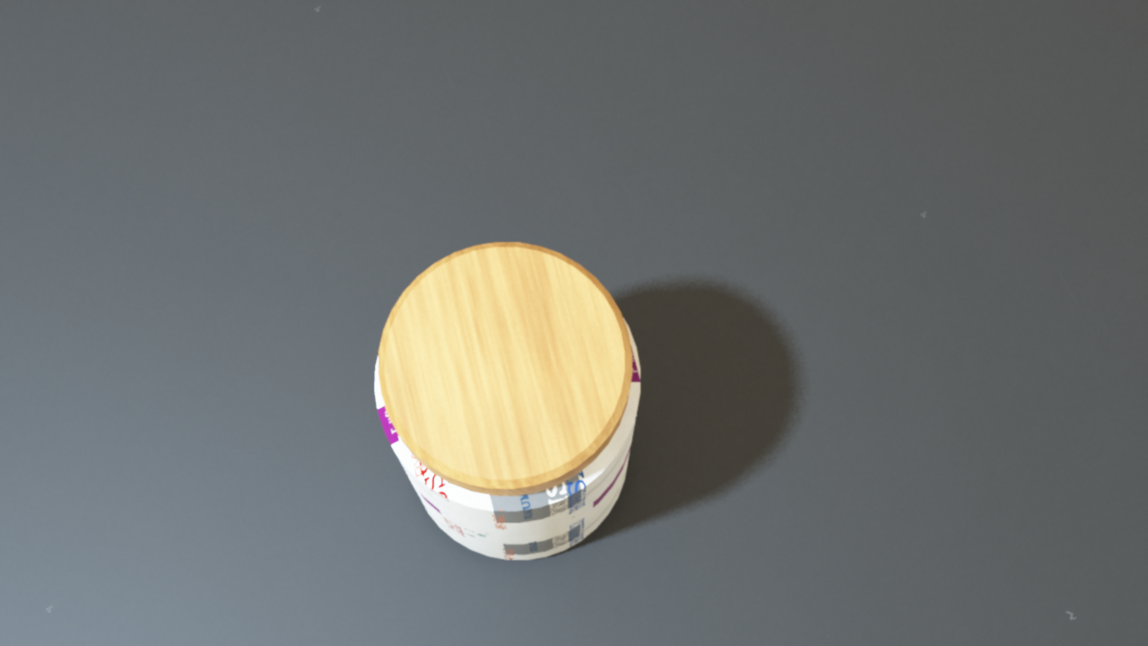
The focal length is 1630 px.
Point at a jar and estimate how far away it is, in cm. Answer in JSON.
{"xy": [509, 397], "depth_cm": 41.6}
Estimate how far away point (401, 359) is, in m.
0.419
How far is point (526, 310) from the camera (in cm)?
42.2
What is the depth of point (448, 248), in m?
0.559
